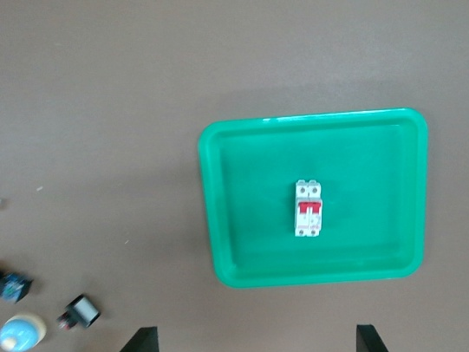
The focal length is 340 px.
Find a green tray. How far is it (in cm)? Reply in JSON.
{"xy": [367, 156], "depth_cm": 51.5}
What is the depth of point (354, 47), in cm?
47.6
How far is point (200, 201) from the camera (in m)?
0.536
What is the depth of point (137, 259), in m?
0.563
